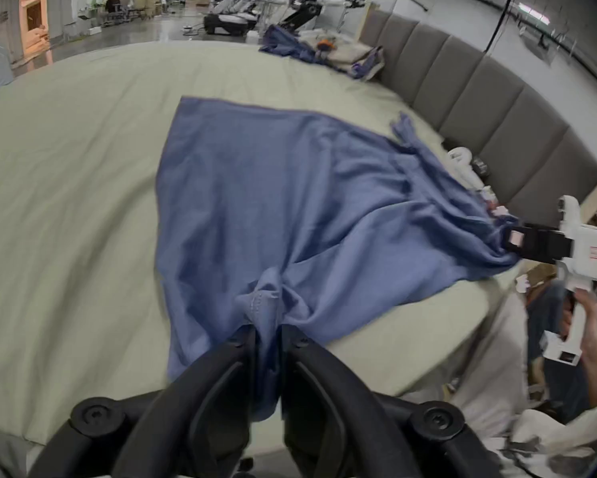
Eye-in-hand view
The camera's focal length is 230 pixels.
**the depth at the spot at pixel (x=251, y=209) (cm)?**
22.3cm

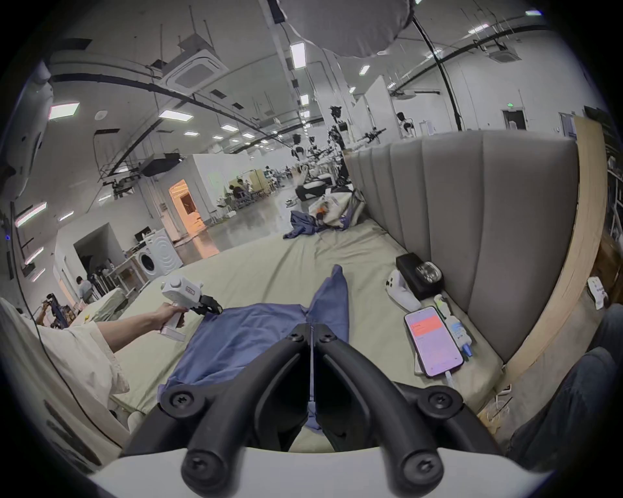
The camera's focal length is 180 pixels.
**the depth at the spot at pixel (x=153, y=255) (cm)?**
244.7cm

